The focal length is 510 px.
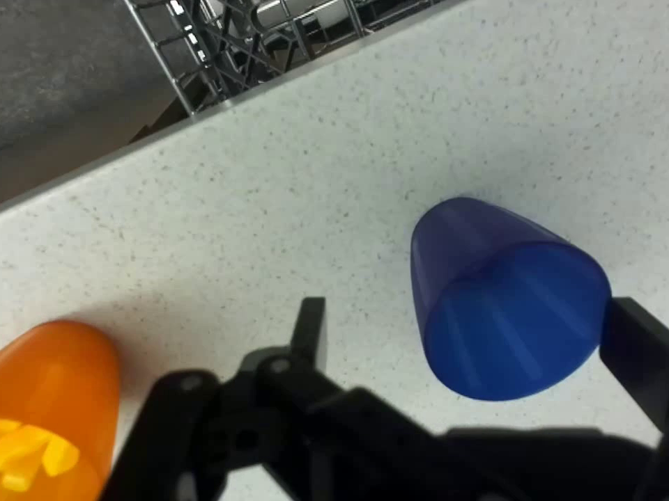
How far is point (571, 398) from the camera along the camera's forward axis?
1.144 feet

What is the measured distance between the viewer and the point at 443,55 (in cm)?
23.1

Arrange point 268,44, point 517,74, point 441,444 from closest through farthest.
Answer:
1. point 441,444
2. point 517,74
3. point 268,44

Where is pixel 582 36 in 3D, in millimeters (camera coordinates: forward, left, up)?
(233, -115, 100)

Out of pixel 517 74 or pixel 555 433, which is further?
pixel 517 74

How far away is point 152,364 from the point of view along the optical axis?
287 millimetres

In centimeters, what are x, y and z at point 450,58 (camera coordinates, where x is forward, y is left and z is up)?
(23.2, -5.3, 8.8)

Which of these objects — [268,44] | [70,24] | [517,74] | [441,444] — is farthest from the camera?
[70,24]

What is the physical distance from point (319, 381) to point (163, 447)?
0.109 ft

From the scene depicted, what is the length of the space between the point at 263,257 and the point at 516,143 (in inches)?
5.57

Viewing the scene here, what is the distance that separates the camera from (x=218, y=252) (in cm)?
26.2

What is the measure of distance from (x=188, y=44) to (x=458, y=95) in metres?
0.232

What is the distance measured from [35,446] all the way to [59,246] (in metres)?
0.090

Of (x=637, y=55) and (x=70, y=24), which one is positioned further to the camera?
(x=70, y=24)

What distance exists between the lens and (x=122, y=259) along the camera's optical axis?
10.08 inches

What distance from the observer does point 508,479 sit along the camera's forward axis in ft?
0.254

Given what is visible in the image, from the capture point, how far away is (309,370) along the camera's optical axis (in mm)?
115

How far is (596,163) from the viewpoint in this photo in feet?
0.868

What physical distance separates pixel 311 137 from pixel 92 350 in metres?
0.148

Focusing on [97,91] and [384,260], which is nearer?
[384,260]

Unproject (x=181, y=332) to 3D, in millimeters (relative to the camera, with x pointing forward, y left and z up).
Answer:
(280, 82, -44)

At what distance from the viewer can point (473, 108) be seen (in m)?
0.244

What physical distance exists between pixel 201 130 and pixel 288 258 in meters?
0.077
